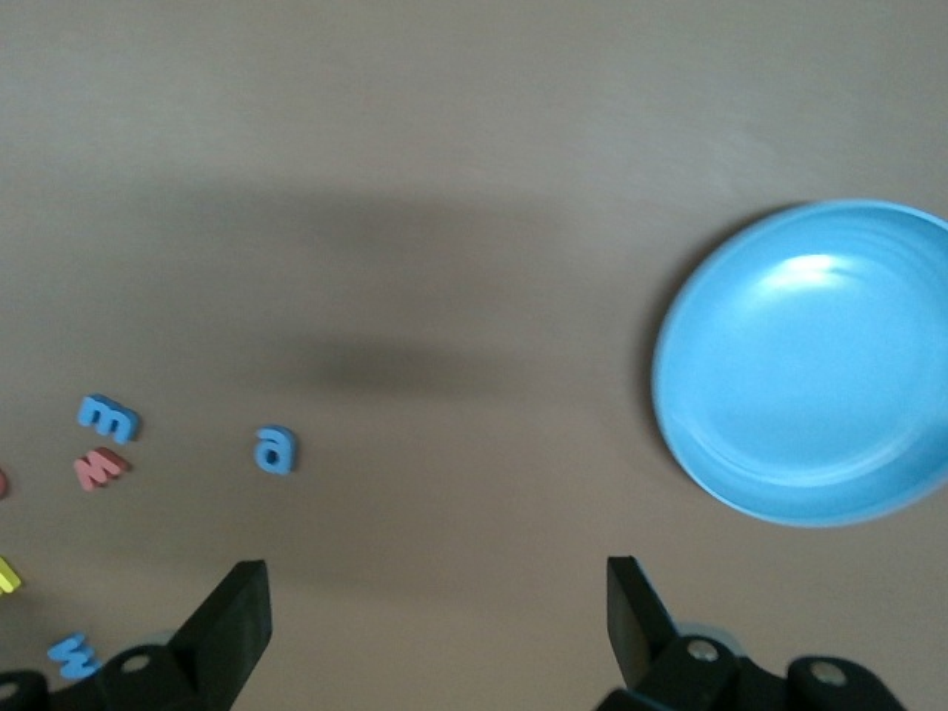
Tell me if the blue letter at pixel (274, 452) is wider than 0.6 in. Write 1 for yes and 0 for no. 1
Range to the blue plate in inches? Roughly 13.8 in from the viewpoint.
